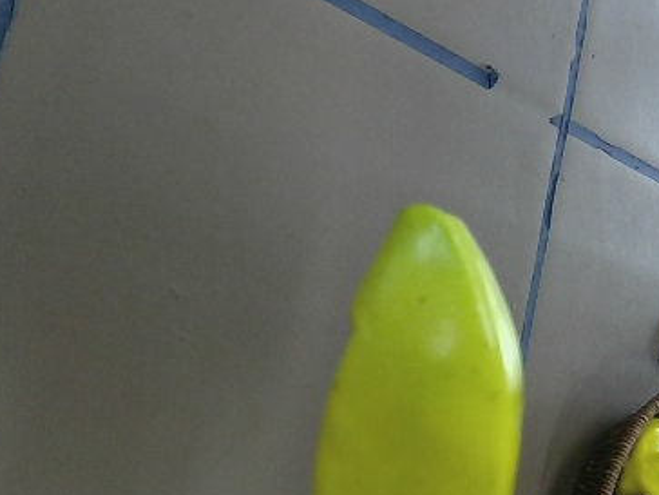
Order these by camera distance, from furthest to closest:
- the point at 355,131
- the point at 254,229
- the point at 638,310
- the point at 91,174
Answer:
the point at 638,310 > the point at 355,131 > the point at 254,229 > the point at 91,174

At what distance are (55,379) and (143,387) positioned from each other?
0.142 feet

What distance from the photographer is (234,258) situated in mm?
403

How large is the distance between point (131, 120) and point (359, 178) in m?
0.144

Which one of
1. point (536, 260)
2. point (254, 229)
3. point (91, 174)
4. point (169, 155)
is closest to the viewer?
point (91, 174)

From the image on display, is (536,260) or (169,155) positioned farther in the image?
(536,260)

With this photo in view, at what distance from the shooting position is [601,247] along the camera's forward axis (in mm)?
646

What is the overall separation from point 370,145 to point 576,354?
270mm

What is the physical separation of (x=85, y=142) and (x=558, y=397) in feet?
1.352

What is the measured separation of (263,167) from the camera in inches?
16.12

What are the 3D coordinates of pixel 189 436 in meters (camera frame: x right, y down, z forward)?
(-0.065, 0.087, 0.396)

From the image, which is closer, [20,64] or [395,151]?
[20,64]

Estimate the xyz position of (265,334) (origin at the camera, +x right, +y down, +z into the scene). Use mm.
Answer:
(-32, 43, 421)

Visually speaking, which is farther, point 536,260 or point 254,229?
point 536,260

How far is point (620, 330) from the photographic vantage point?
2.214ft

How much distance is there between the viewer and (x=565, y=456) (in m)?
0.632

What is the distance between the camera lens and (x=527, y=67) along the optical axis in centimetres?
55.6

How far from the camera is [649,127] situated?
0.680 meters

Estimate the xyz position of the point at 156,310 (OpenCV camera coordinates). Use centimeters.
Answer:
(-7.7, 2.8, 37.6)

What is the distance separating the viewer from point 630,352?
0.692 metres

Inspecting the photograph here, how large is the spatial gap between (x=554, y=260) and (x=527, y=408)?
104 mm

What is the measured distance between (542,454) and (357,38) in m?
0.333

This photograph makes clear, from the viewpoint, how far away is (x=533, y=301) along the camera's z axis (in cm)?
58.5
